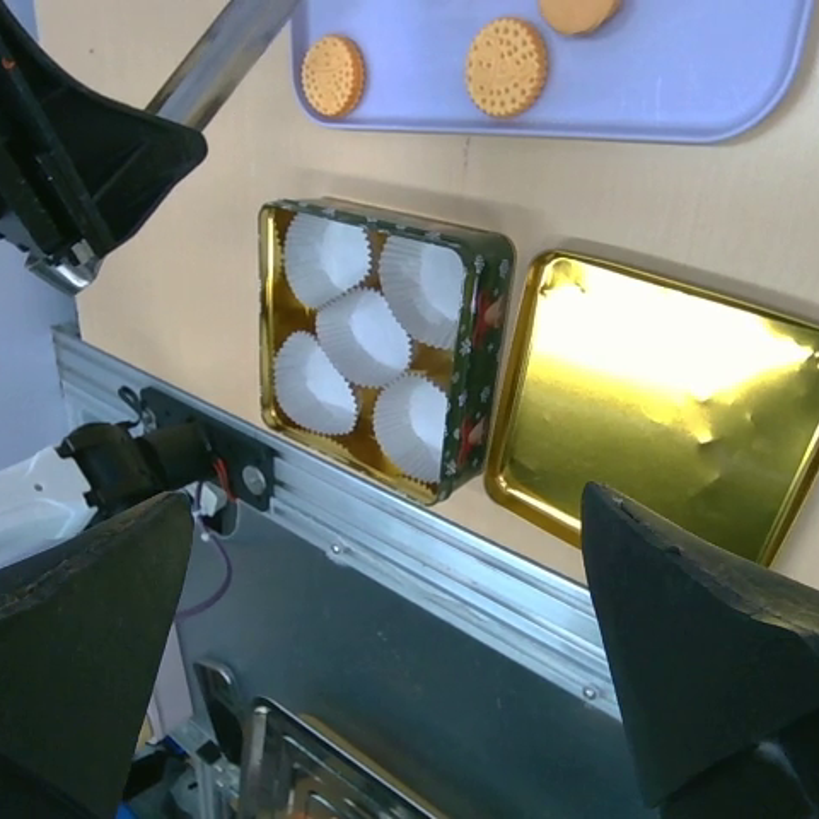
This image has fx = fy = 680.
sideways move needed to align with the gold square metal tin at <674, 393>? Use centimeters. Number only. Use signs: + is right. 15.2
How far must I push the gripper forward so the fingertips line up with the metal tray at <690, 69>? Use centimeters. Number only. 24.5
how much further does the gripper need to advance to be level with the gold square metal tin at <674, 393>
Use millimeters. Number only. 164
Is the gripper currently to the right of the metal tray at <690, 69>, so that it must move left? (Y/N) N
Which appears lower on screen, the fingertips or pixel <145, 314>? the fingertips
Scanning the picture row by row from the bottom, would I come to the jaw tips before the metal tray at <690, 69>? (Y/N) Y
